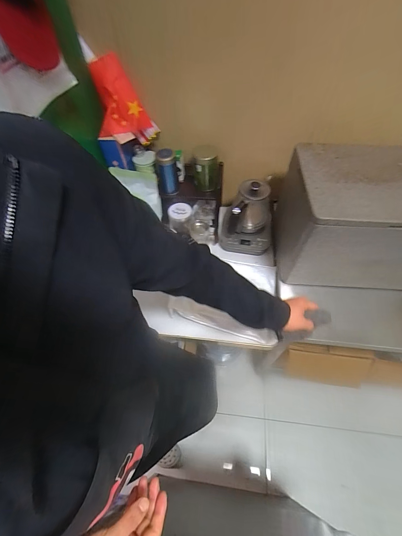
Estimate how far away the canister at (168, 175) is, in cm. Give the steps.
Edge pixels: (162, 148), (171, 195)
Actual span ≈ 16.8 cm
Span in pixels = √((171 - 162)² + (195 - 148)²) = 48 px
Focal length ≈ 250 px
Distance = focal length × actual span / span in pixels = 250 × 16.8 / 48 = 87.5 cm
